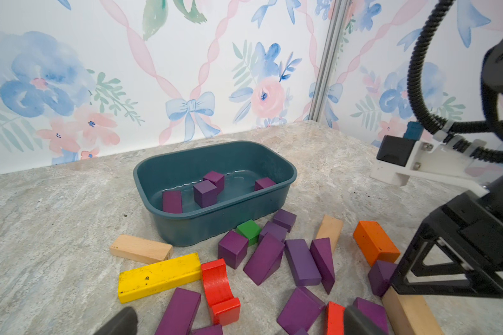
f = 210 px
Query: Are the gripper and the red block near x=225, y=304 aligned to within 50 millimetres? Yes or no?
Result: no
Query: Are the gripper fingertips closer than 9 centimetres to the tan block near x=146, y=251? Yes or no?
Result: no
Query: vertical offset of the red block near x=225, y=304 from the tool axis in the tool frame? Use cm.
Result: The gripper's vertical error to the red block near x=225, y=304, expressed in its own frame, is 10.0 centimetres down.
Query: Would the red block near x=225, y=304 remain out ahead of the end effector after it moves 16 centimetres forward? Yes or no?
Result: no
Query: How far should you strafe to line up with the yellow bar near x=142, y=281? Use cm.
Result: I'd say 10.9 centimetres left.
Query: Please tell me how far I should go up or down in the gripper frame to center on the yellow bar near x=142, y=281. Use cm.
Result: Go 10.2 centimetres down.
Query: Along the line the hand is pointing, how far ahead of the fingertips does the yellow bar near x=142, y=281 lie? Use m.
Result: 0.108 metres ahead.
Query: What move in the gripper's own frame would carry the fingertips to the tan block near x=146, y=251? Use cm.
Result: It's 11.8 centimetres left, 9.5 centimetres down and 14.7 centimetres forward in the gripper's frame.
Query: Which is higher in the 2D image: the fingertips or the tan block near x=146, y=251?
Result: The tan block near x=146, y=251 is higher in the 2D image.
